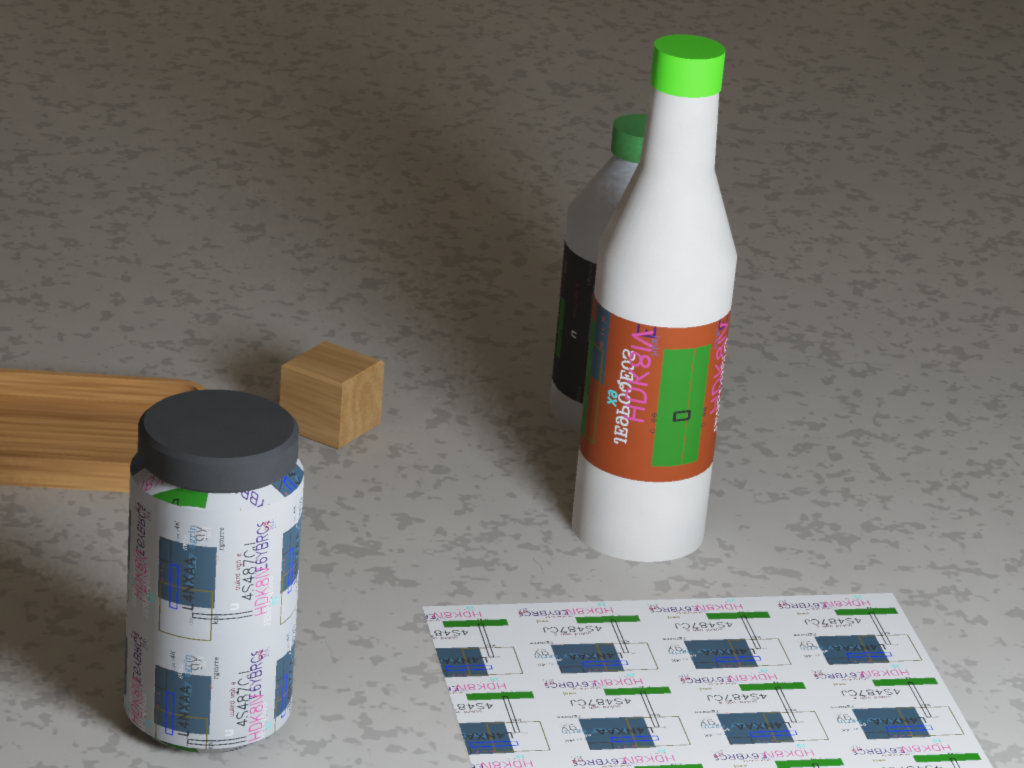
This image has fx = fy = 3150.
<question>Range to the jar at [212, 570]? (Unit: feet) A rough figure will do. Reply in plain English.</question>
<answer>The depth is 4 feet.</answer>
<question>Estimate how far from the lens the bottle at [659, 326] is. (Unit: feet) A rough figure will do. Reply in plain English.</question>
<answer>Depth: 4 feet.</answer>
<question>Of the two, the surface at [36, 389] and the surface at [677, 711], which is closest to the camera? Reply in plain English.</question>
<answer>I'd say the surface at [677, 711].</answer>
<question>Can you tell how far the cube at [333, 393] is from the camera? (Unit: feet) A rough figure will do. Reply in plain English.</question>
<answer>It's about 5 feet away.</answer>
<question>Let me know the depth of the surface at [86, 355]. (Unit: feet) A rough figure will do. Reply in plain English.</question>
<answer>It's roughly 5 feet from the lens.</answer>
